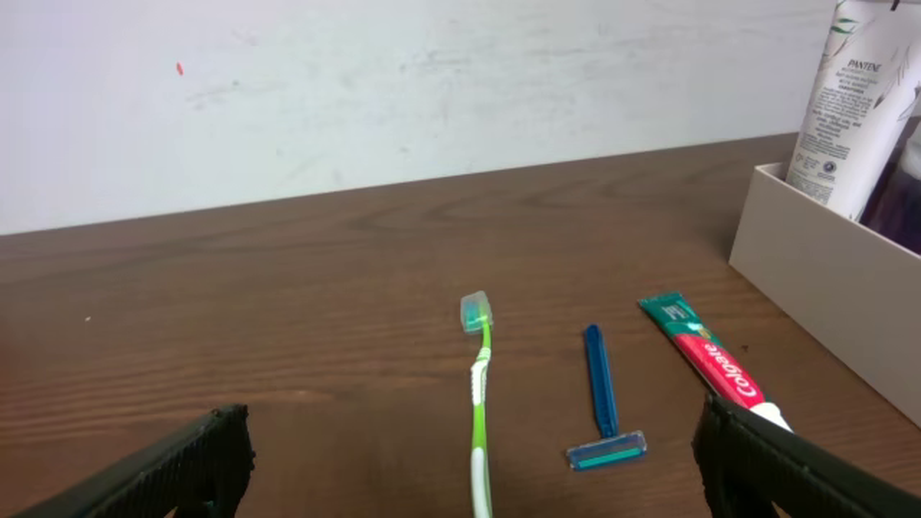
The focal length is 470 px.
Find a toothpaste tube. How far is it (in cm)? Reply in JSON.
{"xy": [667, 308], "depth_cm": 35.1}
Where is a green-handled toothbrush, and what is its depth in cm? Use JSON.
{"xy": [475, 304], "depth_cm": 37.3}
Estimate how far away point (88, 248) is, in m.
0.54
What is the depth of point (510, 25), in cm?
52.9
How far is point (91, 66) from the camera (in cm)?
49.3
